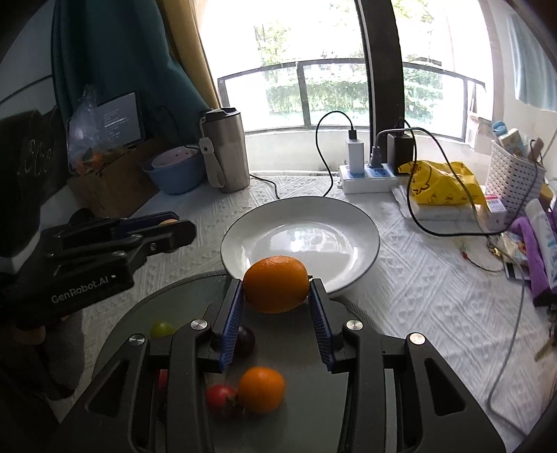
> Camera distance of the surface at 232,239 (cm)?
~26 cm
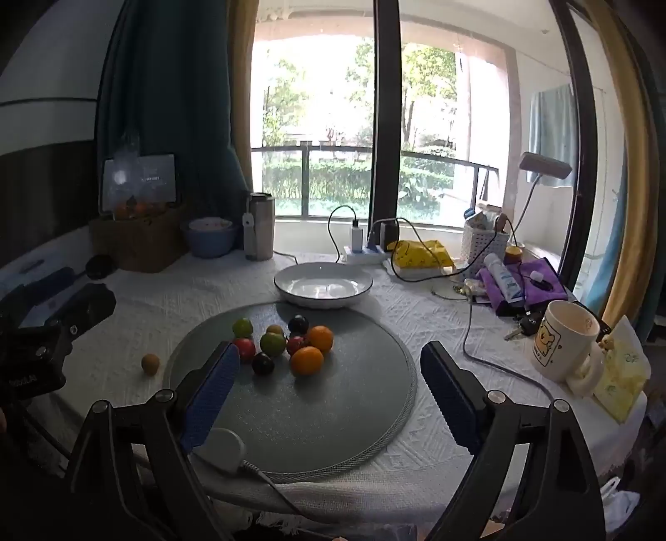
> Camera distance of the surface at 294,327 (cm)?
~35 cm
